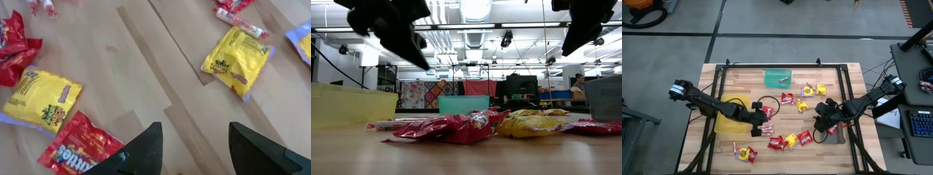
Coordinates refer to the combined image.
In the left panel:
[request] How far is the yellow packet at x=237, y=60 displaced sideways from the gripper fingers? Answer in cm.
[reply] right by 5.4 cm
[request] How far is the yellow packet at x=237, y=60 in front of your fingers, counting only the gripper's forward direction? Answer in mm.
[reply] 148 mm
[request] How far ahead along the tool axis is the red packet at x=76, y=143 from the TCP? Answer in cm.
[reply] 10.8 cm
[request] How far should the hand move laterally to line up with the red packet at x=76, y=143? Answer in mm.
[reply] left by 131 mm
